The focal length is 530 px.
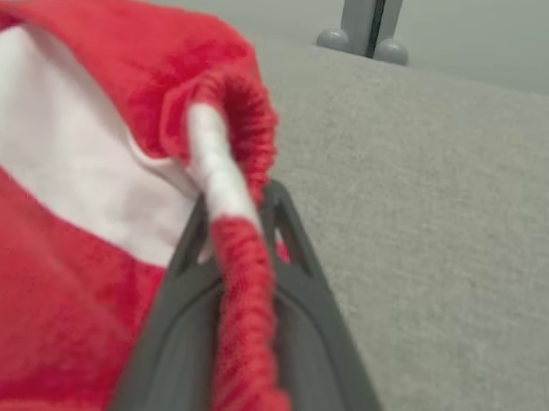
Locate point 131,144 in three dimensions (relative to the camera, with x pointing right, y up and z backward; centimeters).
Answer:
(-2.9, 1.2, -10.3)

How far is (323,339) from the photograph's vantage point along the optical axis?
0.07m

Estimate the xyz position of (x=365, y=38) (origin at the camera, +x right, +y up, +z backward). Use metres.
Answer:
(0.105, 0.195, -0.606)

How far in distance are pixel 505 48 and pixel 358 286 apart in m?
0.46

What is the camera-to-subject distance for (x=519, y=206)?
0.23 m

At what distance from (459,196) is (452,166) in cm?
2.1

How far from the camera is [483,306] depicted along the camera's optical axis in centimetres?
19.1

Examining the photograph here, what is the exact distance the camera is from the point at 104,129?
10.4cm

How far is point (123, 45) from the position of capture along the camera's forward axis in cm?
10.1

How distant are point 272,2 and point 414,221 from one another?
465mm

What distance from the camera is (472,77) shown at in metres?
0.59

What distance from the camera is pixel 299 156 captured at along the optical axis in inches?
9.60

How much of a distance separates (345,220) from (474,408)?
0.08 meters

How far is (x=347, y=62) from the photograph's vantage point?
330 millimetres

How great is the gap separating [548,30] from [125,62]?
1.795 feet

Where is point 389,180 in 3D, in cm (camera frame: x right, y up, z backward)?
(5.1, 1.2, -23.7)

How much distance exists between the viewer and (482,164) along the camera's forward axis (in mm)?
253

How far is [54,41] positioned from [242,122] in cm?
4.0
